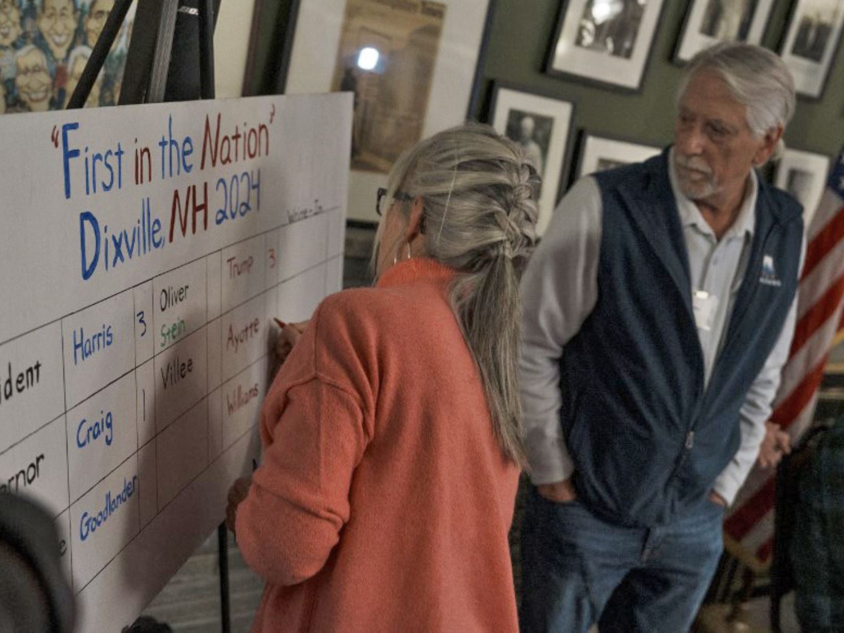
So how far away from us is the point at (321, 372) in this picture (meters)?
About 1.59m.
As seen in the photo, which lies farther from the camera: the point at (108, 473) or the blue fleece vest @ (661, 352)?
The blue fleece vest @ (661, 352).
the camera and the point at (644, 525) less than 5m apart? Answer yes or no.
Yes.
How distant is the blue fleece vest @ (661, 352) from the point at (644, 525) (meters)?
About 0.30m.
